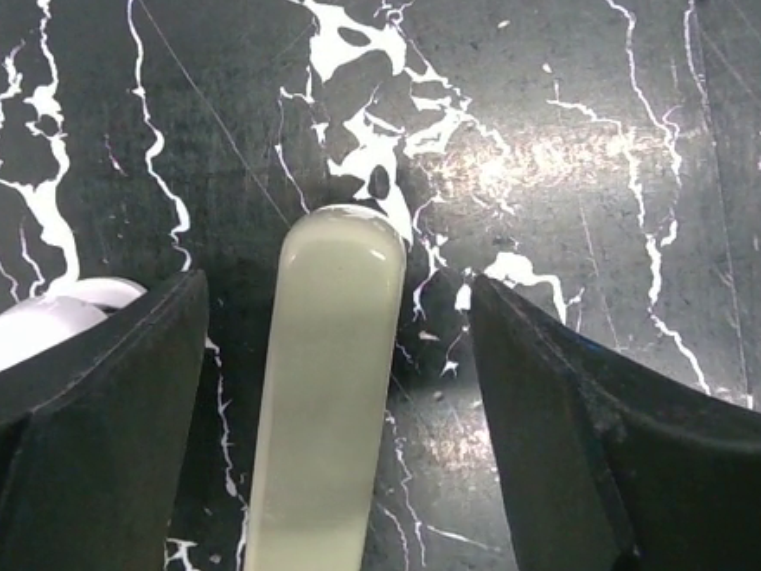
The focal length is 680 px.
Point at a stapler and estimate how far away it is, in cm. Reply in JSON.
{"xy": [320, 431], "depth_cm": 15.0}
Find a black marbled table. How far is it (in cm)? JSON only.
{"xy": [635, 49], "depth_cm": 19.2}
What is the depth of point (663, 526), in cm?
6.3
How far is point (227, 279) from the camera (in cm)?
19.9
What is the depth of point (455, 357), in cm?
19.5
